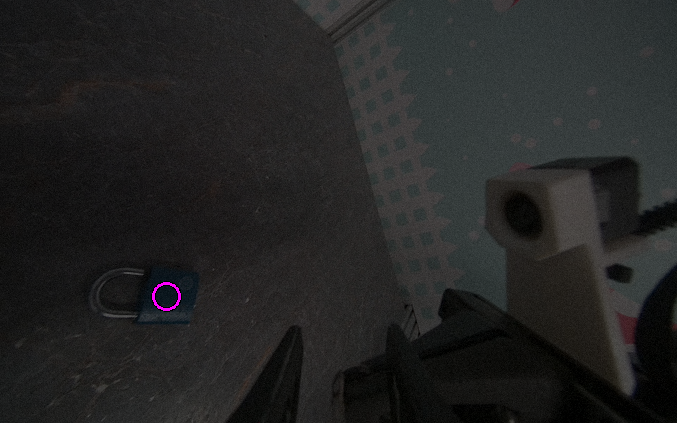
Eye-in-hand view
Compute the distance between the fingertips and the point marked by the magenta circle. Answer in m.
0.154 meters, roughly.
